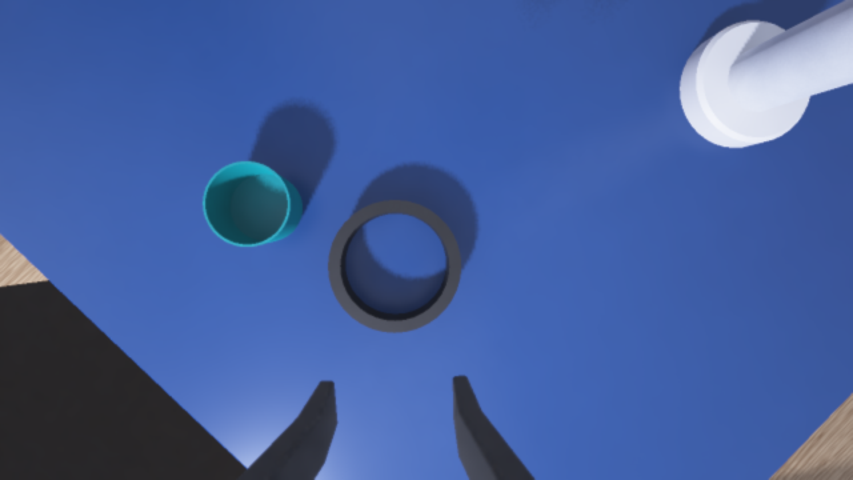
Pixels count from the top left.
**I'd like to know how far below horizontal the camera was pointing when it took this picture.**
87°

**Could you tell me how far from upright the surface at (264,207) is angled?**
90°

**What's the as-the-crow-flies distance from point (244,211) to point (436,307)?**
154 millimeters

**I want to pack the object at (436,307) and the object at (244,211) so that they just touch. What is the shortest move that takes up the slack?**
31 millimeters

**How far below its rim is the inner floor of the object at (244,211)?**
32 millimeters

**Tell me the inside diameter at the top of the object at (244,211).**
52 millimeters

